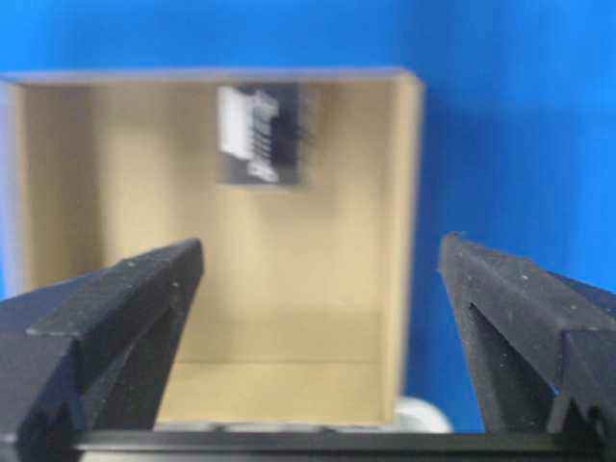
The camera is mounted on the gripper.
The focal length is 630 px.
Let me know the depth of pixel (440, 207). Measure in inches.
~15.1 inches.

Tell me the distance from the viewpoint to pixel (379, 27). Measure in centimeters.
~35.5 centimeters.

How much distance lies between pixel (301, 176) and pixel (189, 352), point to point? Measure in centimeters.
~15.9 centimeters.

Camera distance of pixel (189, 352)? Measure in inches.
~16.5 inches.

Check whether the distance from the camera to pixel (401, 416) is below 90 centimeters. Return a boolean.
True

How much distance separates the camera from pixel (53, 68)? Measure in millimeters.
~367 millimeters.

